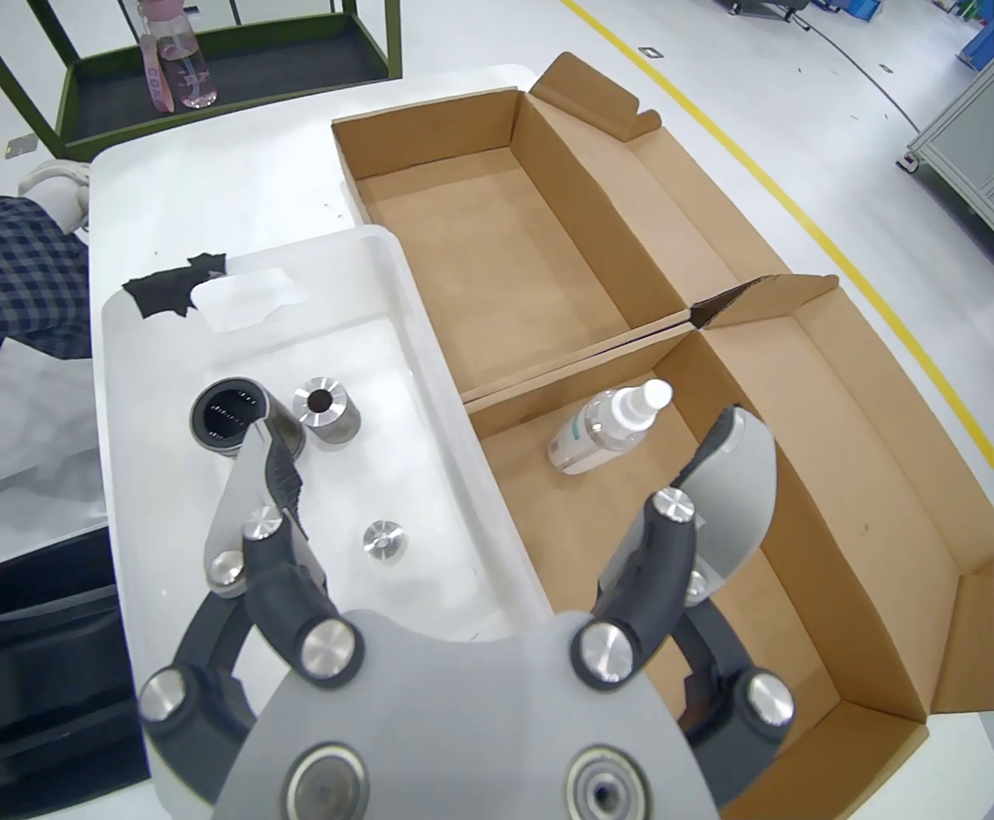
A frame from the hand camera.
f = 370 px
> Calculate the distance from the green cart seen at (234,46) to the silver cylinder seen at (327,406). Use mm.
roughly 1062 millimetres
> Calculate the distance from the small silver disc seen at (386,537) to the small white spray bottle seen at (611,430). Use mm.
roughly 154 millimetres
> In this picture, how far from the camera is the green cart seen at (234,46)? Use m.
roughly 0.774 metres
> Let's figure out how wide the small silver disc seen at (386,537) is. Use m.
roughly 0.027 metres
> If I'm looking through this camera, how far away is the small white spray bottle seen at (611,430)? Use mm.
roughly 215 millimetres
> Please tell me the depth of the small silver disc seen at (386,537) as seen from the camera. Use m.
roughly 0.235 metres
